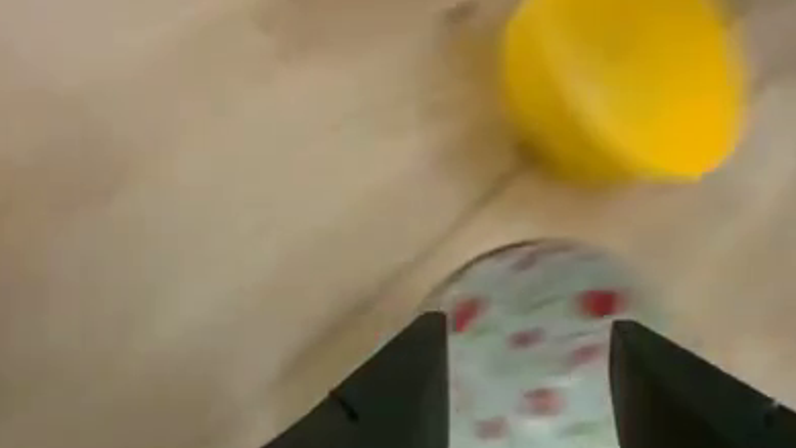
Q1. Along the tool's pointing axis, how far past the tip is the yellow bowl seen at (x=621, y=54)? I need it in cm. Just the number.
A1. 22.2

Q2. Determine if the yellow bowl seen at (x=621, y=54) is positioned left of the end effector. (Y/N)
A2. N

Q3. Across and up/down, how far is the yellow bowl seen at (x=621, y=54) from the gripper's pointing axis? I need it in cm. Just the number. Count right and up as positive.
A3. [5.5, 2.8]

